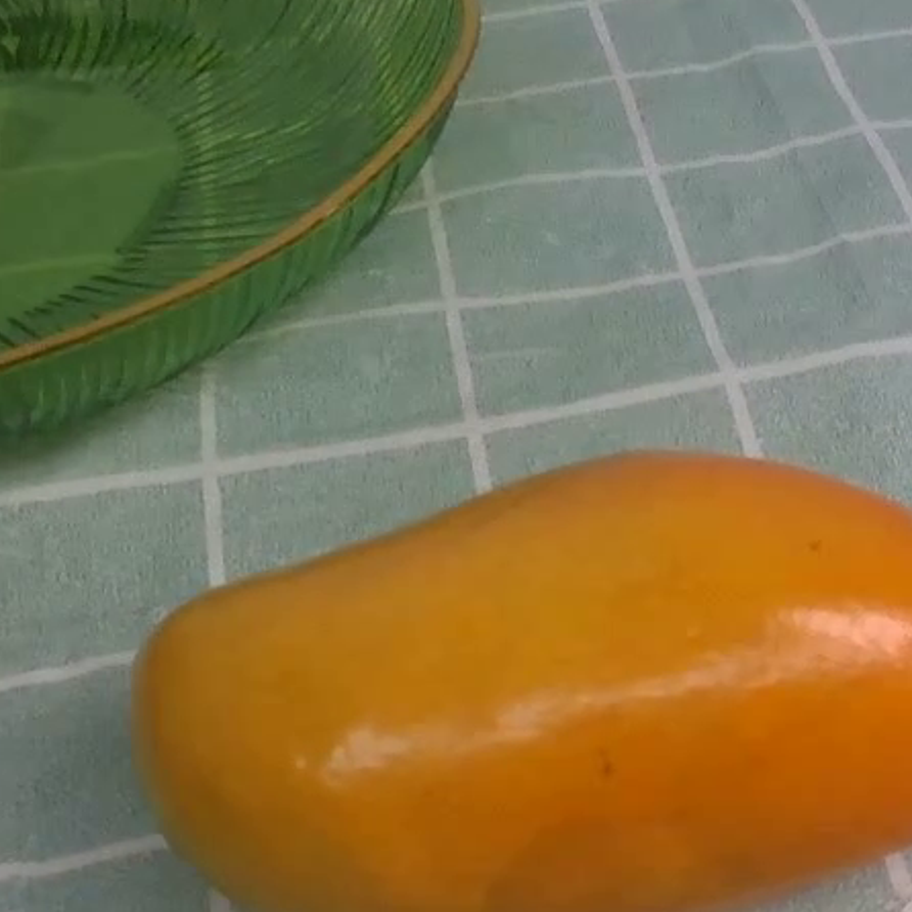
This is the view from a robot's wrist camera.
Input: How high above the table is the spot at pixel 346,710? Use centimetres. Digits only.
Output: 4.5
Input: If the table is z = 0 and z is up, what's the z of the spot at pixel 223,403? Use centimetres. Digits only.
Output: 0.0
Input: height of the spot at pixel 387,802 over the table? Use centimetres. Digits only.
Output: 3.8
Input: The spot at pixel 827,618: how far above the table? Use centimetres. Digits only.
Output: 4.6
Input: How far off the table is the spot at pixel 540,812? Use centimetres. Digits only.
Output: 3.5
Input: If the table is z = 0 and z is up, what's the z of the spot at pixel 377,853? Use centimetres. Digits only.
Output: 3.3
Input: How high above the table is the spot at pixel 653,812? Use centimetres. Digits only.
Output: 3.2
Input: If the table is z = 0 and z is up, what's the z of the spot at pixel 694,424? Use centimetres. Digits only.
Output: 0.0
